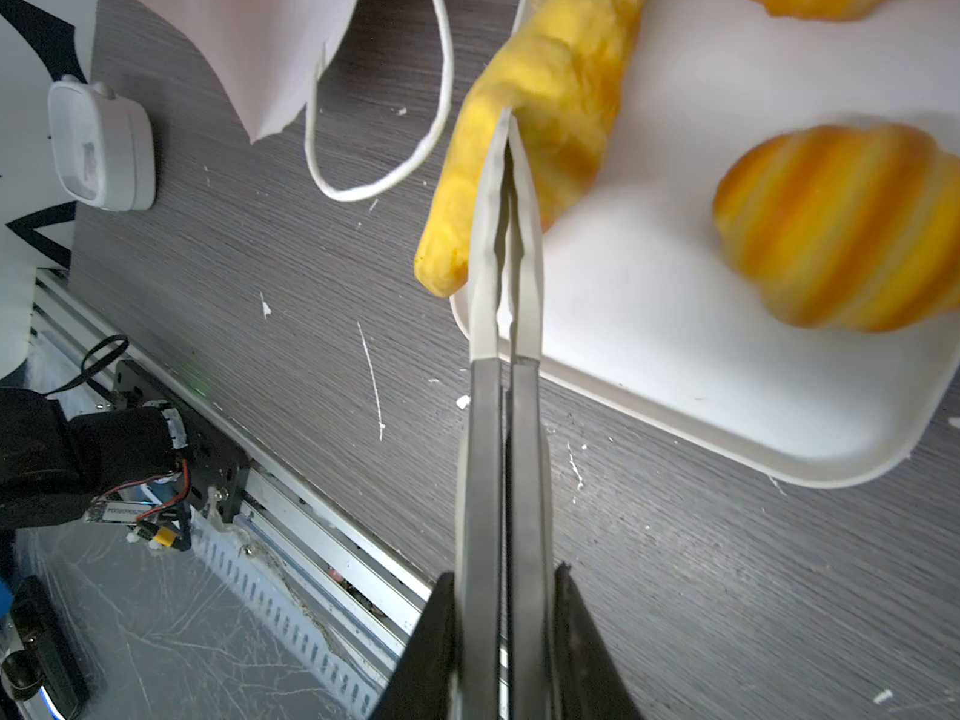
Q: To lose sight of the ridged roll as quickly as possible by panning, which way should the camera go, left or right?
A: left
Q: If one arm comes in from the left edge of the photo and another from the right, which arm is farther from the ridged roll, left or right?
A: left
